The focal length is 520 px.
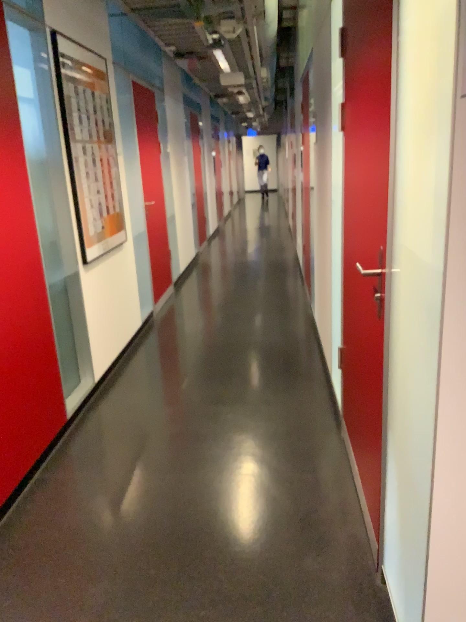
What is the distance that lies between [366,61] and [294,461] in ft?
5.75

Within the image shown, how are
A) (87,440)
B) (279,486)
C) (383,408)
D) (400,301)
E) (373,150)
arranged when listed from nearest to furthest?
(400,301) → (383,408) → (373,150) → (279,486) → (87,440)

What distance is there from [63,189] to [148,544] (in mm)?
1958

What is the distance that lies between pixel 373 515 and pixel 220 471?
72 centimetres

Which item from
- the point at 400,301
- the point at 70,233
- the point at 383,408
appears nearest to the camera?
the point at 400,301

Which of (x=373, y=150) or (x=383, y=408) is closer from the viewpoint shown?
(x=383, y=408)

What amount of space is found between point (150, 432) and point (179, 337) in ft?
5.14

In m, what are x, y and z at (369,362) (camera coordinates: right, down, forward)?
(0.56, 0.24, 2.14)

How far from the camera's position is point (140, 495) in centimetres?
231

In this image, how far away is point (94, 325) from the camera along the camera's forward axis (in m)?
3.33

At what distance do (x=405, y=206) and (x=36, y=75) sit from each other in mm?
2328

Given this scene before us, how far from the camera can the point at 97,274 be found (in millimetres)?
3393

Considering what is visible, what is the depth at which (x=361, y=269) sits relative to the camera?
6.93 ft

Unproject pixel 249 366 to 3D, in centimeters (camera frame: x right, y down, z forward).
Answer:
(13, 44, 370)

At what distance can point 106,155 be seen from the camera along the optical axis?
361 centimetres

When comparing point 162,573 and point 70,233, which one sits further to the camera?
point 70,233

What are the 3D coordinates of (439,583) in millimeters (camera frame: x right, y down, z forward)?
(416, 559, 1047)

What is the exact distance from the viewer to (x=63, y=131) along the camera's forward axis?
2992 mm

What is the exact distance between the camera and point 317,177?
3680 mm

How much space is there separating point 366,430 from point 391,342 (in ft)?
2.68

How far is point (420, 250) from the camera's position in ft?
3.81

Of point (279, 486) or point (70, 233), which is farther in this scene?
point (70, 233)

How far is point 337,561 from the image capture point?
74.3 inches
